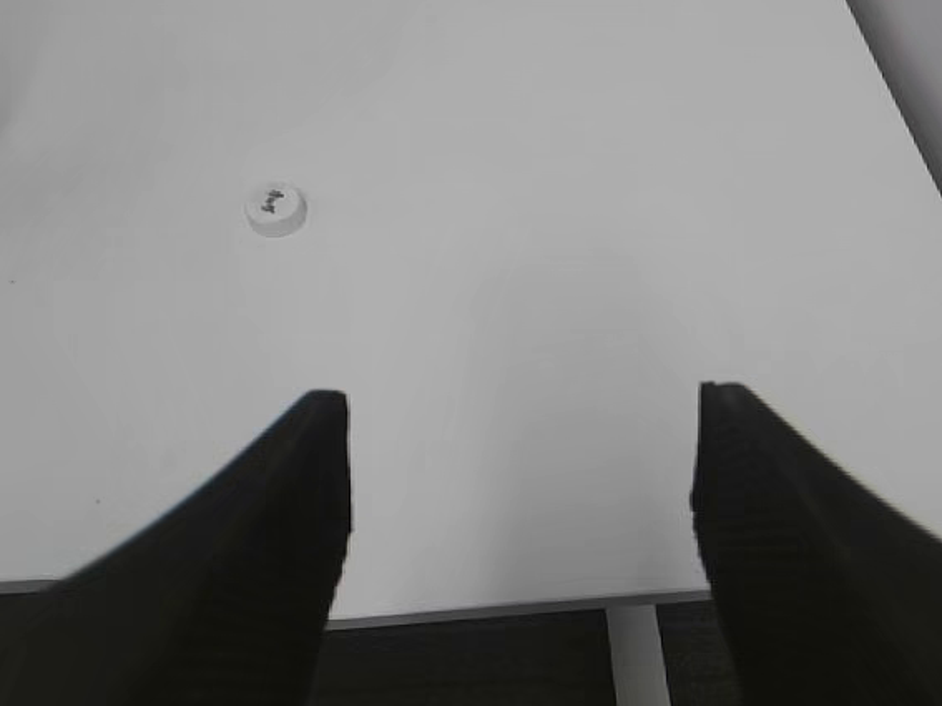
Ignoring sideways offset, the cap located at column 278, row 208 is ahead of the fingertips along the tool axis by 32.4cm.
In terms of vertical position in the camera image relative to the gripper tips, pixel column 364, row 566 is further down.
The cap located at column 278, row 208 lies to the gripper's left.
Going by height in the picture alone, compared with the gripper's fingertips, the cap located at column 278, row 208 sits higher.
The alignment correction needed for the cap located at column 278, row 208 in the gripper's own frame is 13.0cm to the left and 7.7cm down.
